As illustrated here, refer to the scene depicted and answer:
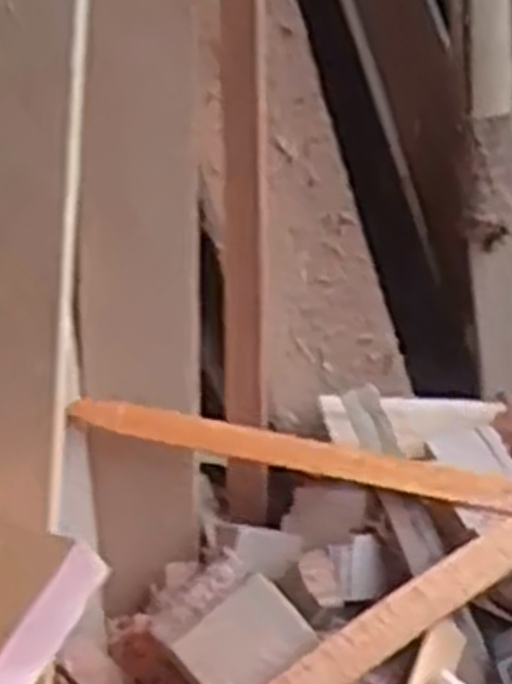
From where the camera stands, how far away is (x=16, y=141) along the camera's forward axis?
2.621 feet

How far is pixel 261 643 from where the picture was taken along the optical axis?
749 mm

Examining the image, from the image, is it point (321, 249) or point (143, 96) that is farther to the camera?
point (321, 249)

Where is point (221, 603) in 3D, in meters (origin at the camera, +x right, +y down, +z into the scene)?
(-0.023, 0.166, 0.761)

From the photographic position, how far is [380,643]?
730 millimetres

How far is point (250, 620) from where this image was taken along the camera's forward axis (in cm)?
75.3

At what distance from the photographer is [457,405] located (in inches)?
37.70

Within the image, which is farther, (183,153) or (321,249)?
(321,249)

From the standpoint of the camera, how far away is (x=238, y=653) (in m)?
0.748

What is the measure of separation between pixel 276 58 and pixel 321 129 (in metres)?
0.071

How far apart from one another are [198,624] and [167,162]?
31.6 centimetres

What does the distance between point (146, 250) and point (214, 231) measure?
0.061m

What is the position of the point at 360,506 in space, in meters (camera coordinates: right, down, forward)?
(0.077, 0.122, 0.889)

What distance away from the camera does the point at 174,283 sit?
880 millimetres

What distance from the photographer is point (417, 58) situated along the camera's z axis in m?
1.093

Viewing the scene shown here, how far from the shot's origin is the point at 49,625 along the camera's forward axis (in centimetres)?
66.8

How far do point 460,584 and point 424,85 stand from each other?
0.517 meters

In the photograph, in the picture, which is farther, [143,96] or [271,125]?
[271,125]

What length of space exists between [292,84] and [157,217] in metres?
0.163

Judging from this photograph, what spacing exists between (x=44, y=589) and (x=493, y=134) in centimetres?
51.6

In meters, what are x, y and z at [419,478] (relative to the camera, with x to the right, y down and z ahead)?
(0.111, 0.092, 0.813)
